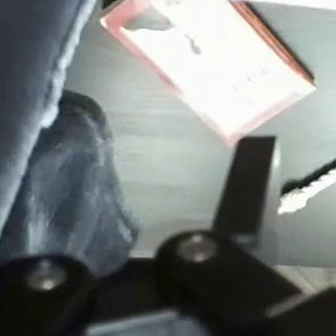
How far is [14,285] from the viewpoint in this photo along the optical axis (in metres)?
0.114

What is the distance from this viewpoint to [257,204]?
0.132 metres

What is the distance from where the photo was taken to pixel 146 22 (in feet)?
2.560

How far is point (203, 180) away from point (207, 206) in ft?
0.131

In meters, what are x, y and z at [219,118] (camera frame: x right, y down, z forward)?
(0.052, -0.050, 0.850)

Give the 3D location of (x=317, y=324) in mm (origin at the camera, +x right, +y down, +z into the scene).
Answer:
(17, 17, 94)

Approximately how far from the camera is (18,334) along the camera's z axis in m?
0.106

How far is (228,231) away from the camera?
0.417 feet

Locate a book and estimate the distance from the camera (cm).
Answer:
[212, 63], 80.8 cm

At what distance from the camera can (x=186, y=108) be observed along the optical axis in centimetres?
85.7

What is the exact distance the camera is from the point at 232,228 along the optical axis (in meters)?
0.128

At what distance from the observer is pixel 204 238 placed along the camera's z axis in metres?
0.121
